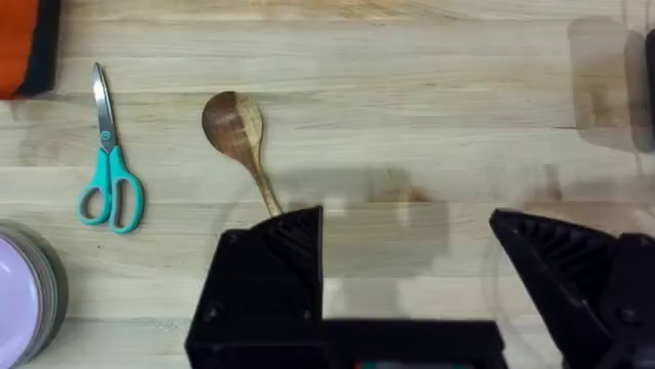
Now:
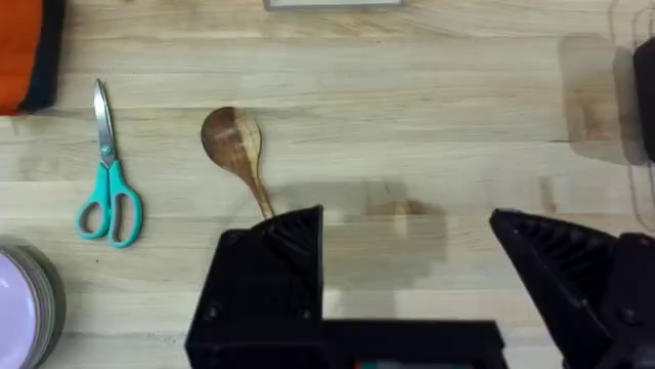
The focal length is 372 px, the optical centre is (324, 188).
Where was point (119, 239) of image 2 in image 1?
[120, 225]
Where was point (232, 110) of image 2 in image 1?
[234, 95]
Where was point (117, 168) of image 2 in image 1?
[117, 154]
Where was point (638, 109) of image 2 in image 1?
[648, 95]
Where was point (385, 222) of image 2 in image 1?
[387, 210]
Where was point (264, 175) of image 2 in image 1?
[266, 161]
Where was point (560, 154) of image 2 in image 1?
[567, 141]
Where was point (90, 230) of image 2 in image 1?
[91, 216]
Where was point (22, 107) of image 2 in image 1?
[20, 91]
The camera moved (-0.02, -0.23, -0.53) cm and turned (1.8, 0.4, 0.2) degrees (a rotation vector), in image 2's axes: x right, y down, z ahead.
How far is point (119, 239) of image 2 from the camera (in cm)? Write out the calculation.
Match in image 1: (120, 225)
Lens distortion: small
Without the rotation = (120, 225) rotated by (-1.8, -0.4, -0.2) degrees = (116, 238)
Disparity in x = 116 - 119 = -3 px, too small to triangulate
Depth: about 45.5 cm
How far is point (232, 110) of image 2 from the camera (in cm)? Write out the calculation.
Match in image 1: (234, 95)
Lens distortion: small
Without the rotation = (234, 95) rotated by (-1.8, -0.4, -0.2) degrees = (232, 107)
Disparity in y = 107 - 110 = -3 px, too small to triangulate
Depth: about 45.6 cm
